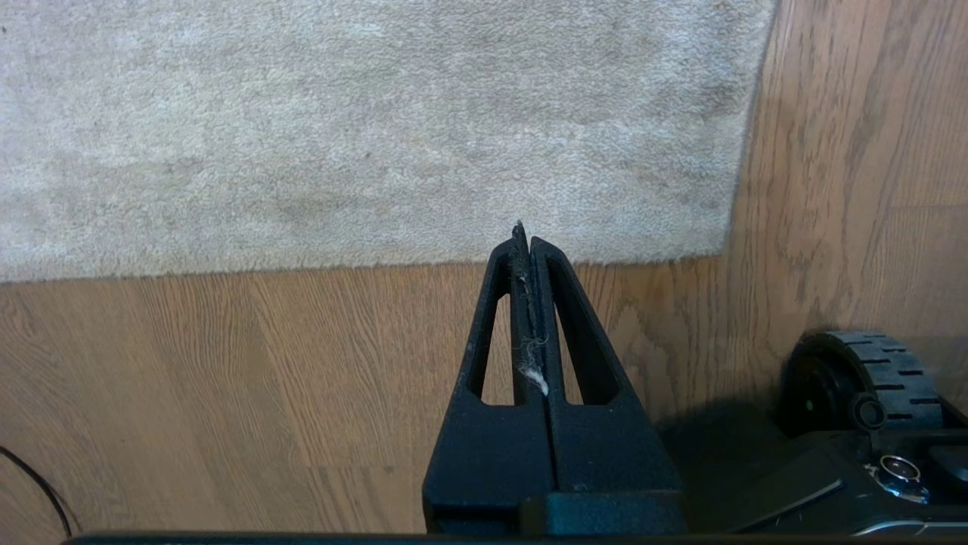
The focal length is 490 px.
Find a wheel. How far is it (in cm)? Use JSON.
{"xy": [845, 364], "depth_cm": 45.8}
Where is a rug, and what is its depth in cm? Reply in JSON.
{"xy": [293, 133], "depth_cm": 44.2}
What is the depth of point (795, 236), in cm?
48.0
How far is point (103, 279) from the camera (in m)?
0.525
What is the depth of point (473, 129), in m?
0.436
